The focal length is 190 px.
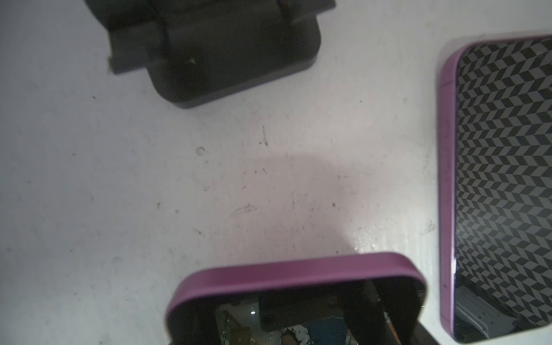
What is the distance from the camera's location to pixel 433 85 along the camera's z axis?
96 mm

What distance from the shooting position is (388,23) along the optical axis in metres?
0.091

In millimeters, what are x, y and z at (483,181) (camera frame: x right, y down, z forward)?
(94, -4, 99)

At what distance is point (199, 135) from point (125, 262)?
66 mm

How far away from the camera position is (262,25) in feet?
0.250

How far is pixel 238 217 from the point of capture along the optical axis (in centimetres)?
9.3

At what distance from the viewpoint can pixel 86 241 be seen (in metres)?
0.087

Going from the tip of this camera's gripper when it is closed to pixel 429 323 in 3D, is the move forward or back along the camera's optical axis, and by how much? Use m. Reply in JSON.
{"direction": "forward", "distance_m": 0.018}

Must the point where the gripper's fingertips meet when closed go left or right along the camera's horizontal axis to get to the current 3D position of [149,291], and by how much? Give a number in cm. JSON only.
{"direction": "left", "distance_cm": 7.1}

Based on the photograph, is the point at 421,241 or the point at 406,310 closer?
the point at 406,310

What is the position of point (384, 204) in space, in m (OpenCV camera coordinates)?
(0.045, 0.007, 0.101)

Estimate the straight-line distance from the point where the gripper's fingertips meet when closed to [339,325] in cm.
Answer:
2.4

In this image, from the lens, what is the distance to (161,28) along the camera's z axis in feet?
0.206

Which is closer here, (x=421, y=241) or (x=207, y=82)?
(x=207, y=82)

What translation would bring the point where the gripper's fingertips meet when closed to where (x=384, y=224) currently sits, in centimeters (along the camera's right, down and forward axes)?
(4.6, -3.3, 0.8)

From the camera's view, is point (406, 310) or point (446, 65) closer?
point (406, 310)

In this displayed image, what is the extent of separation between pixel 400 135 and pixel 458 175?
36 mm

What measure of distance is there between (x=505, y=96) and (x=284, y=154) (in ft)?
0.357

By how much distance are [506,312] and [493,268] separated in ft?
0.096

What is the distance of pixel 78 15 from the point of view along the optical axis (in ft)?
0.254

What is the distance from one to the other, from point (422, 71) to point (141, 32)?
11.5cm

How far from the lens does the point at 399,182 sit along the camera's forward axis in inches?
3.95

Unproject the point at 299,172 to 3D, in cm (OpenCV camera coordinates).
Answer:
(0.1, -0.7, 9.4)

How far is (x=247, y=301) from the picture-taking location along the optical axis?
0.278 feet

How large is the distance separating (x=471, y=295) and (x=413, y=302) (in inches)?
2.43
